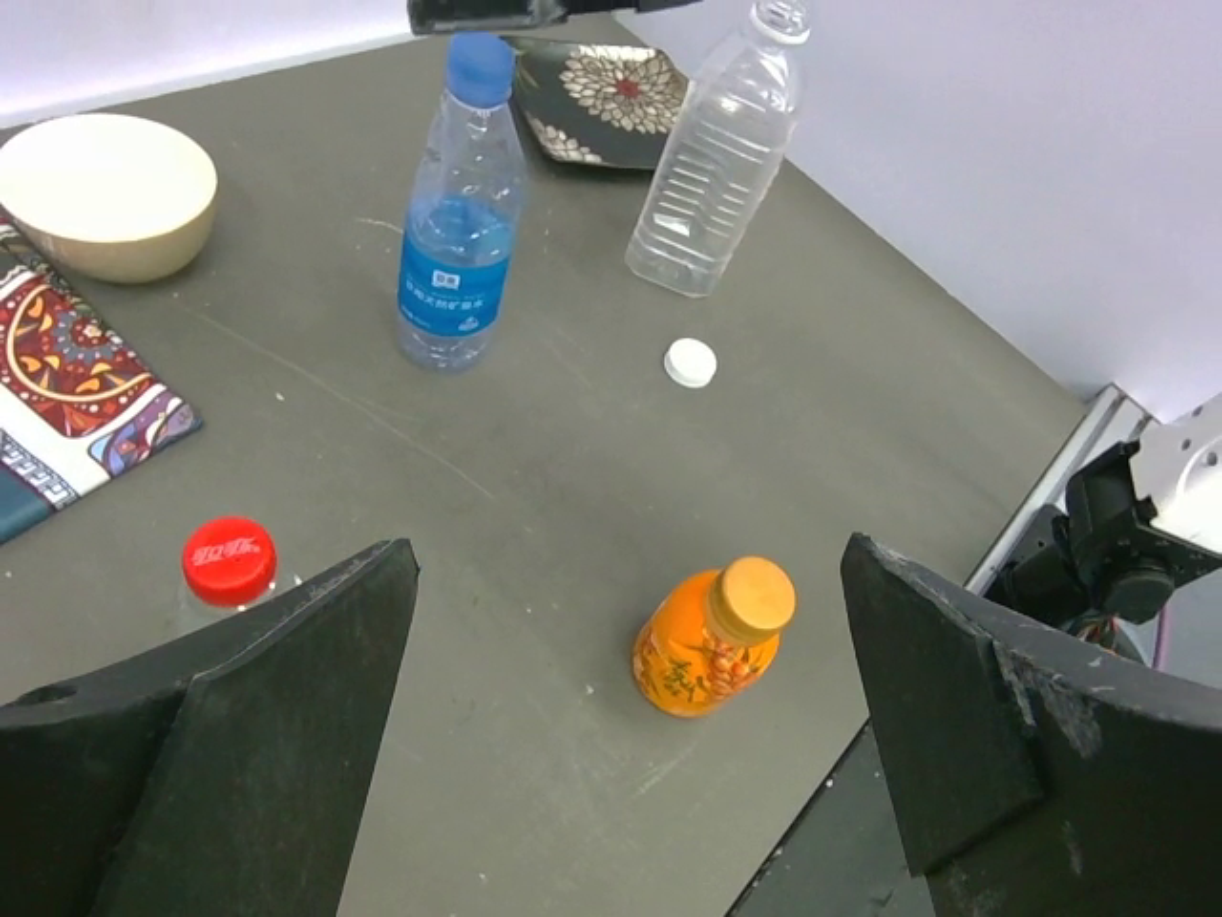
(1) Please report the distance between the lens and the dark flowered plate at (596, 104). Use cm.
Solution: 73.8 centimetres.
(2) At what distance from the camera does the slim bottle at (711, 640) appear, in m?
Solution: 0.372 metres.
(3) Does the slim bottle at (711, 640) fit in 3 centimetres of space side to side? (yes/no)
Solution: No.
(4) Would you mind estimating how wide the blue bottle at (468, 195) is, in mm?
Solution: 61 millimetres.
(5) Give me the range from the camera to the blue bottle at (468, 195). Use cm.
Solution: 40.2 centimetres.
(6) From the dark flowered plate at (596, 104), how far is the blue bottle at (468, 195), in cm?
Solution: 40.1 centimetres.
